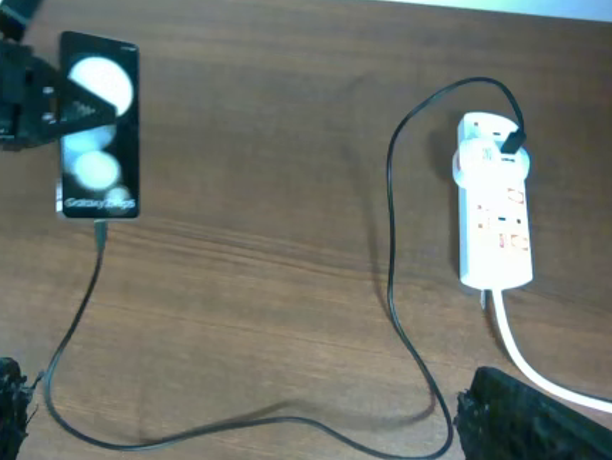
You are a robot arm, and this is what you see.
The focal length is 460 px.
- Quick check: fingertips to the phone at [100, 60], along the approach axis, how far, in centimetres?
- 35.5 cm
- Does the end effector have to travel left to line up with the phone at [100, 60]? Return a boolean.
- true
